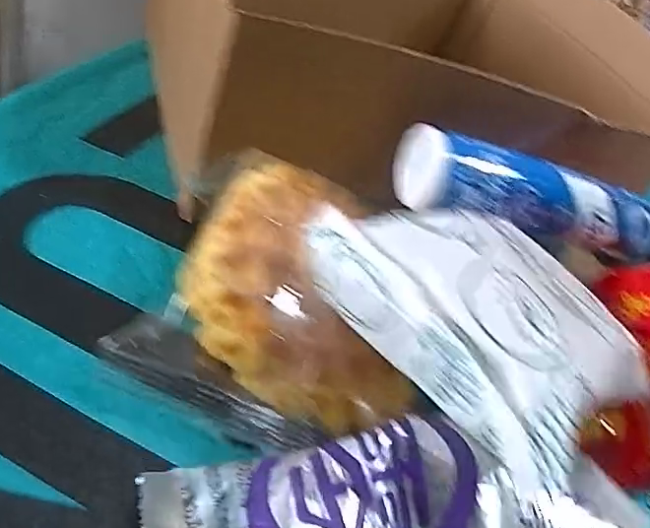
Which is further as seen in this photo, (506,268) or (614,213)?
(614,213)

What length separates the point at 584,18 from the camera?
341 mm

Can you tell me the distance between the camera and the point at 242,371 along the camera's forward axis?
152 mm

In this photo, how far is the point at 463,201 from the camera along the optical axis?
18.6 cm

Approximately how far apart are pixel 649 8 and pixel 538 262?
1.492 ft

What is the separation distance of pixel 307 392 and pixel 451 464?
0.045 metres

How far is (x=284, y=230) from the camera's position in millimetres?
172

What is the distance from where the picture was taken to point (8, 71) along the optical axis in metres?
0.807

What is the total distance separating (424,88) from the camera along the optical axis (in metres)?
0.207

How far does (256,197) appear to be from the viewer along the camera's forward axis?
0.574 feet

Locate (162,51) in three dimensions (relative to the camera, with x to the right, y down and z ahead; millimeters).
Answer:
(-79, -113, 291)

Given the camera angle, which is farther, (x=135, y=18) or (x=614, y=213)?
(x=135, y=18)

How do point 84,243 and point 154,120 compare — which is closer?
point 84,243

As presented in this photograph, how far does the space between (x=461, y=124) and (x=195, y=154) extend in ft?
0.322

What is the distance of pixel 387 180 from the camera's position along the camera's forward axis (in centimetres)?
24.0

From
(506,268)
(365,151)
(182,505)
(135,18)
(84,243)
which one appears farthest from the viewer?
(135,18)

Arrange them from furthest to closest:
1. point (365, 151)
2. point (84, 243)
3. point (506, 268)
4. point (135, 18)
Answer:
point (135, 18) → point (365, 151) → point (84, 243) → point (506, 268)

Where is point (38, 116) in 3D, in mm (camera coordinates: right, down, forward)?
(-128, -75, 254)

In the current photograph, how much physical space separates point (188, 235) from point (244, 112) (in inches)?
2.08

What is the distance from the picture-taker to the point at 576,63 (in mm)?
343

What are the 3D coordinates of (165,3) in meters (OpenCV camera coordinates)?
(-0.076, -0.138, 0.284)

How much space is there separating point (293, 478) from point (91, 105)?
22.4 centimetres

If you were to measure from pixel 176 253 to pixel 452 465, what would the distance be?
13.4cm
